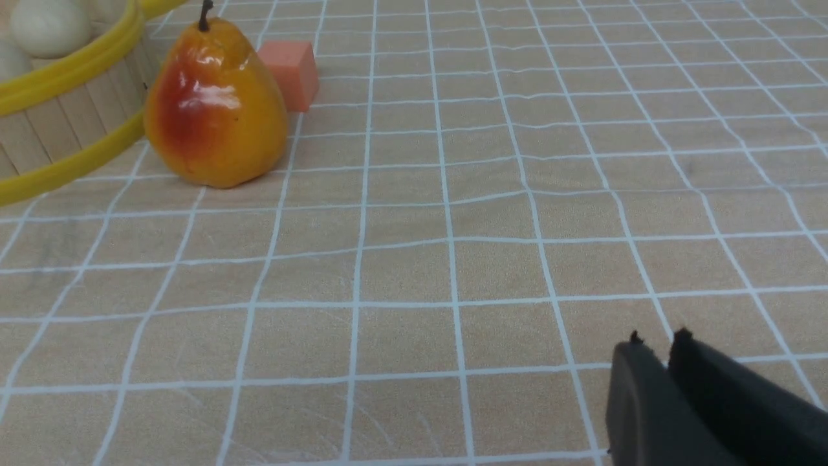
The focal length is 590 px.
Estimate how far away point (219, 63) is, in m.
0.32
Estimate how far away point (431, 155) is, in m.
0.38
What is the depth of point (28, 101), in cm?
33.1
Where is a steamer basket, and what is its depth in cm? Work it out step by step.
Position in the image: (70, 104)
Endpoints: (58, 59), (126, 149)
Span in the image = √((126 - 58)² + (149 - 59)²) = 113 px
Real span ≈ 6.7 cm
Distance from the camera = focal length · real span / span in the image = 590 · 6.7 / 113 = 35.0 cm
